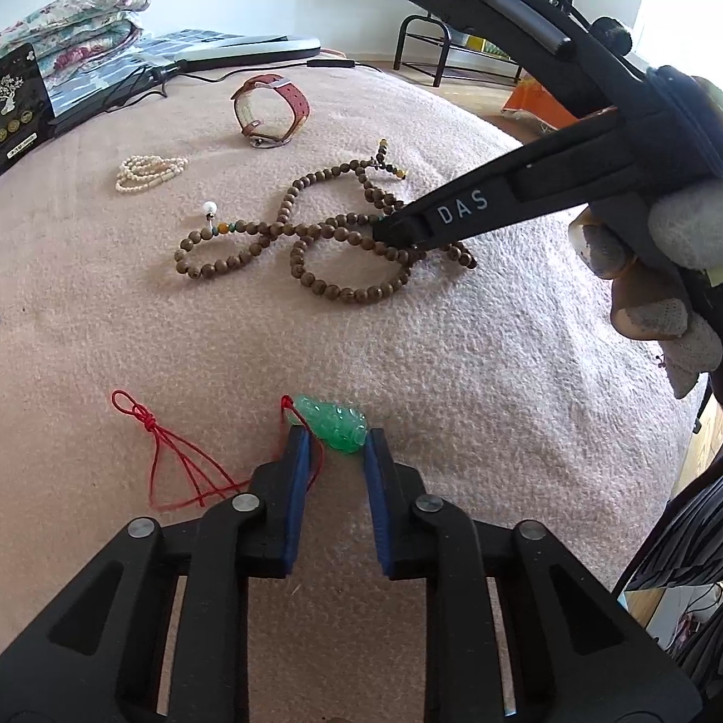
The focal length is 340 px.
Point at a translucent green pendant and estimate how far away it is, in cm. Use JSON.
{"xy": [337, 425], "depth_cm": 12.0}
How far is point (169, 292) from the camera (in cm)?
14.5
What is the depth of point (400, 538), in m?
0.069
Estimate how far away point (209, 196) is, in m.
0.181
